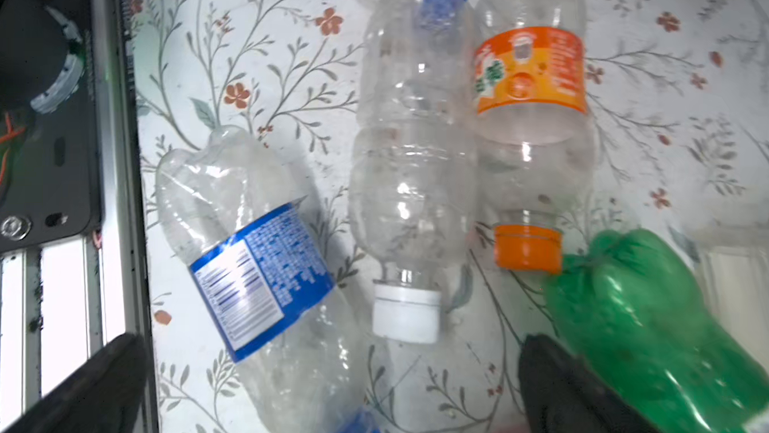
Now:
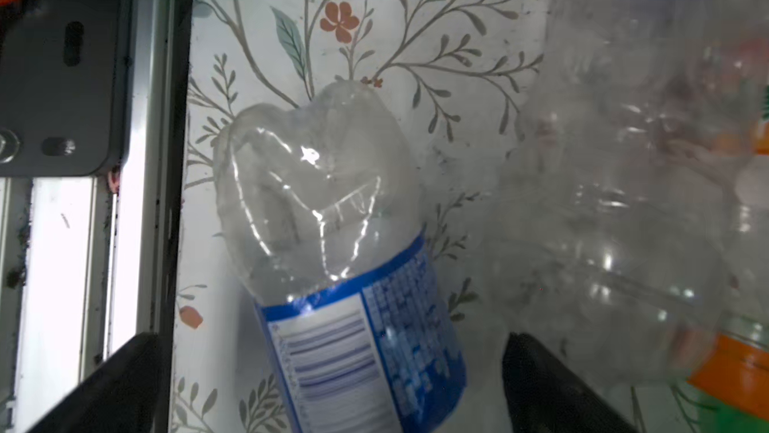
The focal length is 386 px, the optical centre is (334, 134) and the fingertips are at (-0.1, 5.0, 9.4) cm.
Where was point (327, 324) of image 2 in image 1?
[227, 261]
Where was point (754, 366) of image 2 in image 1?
[528, 238]
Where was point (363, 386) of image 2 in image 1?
[254, 293]
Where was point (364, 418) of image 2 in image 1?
[257, 312]
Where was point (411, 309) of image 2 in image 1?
[279, 243]
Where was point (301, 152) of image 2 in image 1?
[204, 169]
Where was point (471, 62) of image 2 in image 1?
[331, 99]
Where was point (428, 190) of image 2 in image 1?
[317, 189]
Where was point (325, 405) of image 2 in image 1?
[233, 311]
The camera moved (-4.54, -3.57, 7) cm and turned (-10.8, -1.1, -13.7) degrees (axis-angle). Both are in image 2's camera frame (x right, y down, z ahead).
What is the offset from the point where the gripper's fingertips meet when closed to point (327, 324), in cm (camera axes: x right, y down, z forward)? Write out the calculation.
In image 1: (227, 261)
Lens distortion: small
With the camera's turn undone = (227, 261) rotated by (10.8, 1.1, 13.7) degrees = (221, 158)
Shift in y = 158 - 324 = -166 px
Pixels from centre = 158 - 134 = 24 px
Depth = (focal length * move down - pixels from centre * move ahead) / shift = (386 * (-3.57) - 24 * 7) / (-166) = (-1378.02 - 168) / (-166) = -1546.02 / (-166) = 9.3 cm
Right of the camera ≈ -0.2 cm
Down from the camera ≈ 4.3 cm
From the fingertips = (right, down, depth) - fingertips = (-0.2, 4.3, 9.3) - (-0.1, 5.0, 9.4) = (-0.1, -0.7, -0.1) cm
Between the fingers? yes
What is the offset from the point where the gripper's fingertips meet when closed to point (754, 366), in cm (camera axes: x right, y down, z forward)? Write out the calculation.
In image 1: (528, 238)
Lens distortion: small
With the camera's turn undone = (528, 238) rotated by (10.8, 1.1, 13.7) degrees = (508, 206)
Shift in x = 508 - 754 = -246 px
Pixels from centre = 508 - 334 = 174 px
Depth = (focal length * move right - pixels from centre * move ahead) / shift = (386 * (-4.54) - 174 * 7) / (-246) = (-1752.44 - 1218) / (-246) = -2970.44 / (-246) = 12.1 cm
Right of the camera ≈ 13.2 cm
Down from the camera ≈ 6.8 cm
From the fingertips = (right, down, depth) - fingertips = (13.2, 6.8, 12.1) - (-0.1, 5.0, 9.4) = (13.3, 1.8, 2.7) cm
Between the fingers? no
